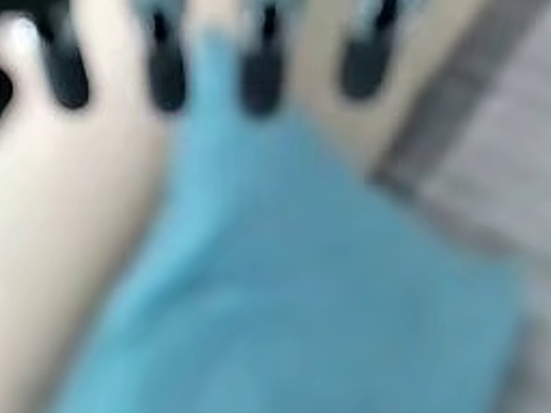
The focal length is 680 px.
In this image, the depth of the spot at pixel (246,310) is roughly 438 millimetres.
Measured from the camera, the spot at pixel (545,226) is 676 millimetres away.
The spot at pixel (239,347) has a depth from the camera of 429 millimetres.
